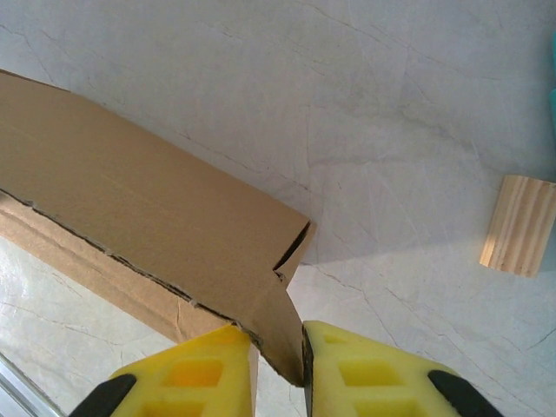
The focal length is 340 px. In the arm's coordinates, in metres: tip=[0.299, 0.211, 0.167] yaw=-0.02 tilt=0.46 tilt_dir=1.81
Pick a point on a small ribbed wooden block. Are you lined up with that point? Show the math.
Small ribbed wooden block: pixel (519, 225)
Spot straight below the gripper: (306, 254)
Gap right in the picture ≈ 0.133 m
Gap up in the picture ≈ 0.022 m
Picture right, in the arm's axes = (cos(yaw), sin(yaw)) = (cos(-0.02), sin(-0.02)) = (1.000, -0.020)
Picture up, in the arm's axes = (-sin(yaw), cos(yaw)) = (0.020, 1.000)
Move = gap right × picture right + gap up × picture up = 0.133 × (1.000, -0.020) + 0.022 × (0.020, 1.000) = (0.133, 0.019) m
New position = tip + move = (0.299, 0.211) + (0.133, 0.019) = (0.432, 0.230) m
Distance to move = √(0.133² + 0.019²) = 0.134 m
Lined up (within 0.02 m)? 0.134 ≥ 0.02, so no
